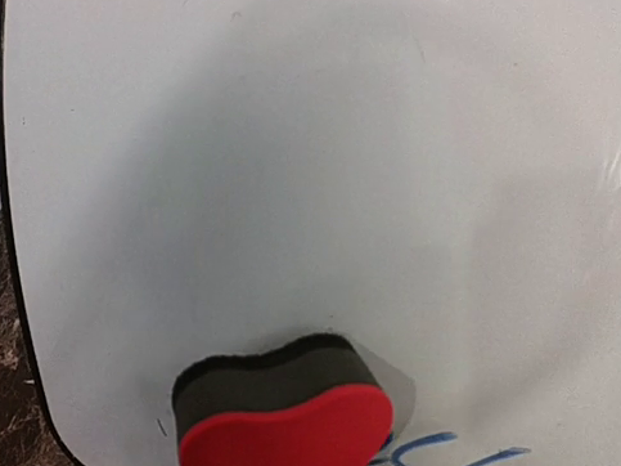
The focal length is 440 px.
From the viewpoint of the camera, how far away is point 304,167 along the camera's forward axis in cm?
8.7

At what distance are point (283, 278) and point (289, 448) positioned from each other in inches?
1.46

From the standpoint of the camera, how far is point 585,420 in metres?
0.076

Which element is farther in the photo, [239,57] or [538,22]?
[239,57]

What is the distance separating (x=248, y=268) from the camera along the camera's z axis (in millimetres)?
97

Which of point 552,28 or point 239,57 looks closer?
point 552,28

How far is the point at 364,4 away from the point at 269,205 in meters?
0.045

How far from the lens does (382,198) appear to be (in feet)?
0.270

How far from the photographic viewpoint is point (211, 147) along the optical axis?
0.305ft

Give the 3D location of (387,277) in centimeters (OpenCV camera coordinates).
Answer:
(1.5, 0.8, 8.3)

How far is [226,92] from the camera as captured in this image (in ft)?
0.291

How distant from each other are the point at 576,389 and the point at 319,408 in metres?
0.055

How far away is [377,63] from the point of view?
0.078 meters

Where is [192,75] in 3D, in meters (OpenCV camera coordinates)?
(-0.026, -0.035, 0.091)

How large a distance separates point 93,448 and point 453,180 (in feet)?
0.567

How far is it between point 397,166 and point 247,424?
0.052 metres

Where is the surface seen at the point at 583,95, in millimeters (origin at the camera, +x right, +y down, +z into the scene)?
(49, -24, 66)

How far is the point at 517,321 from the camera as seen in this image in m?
0.076

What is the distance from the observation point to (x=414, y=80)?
0.251 feet
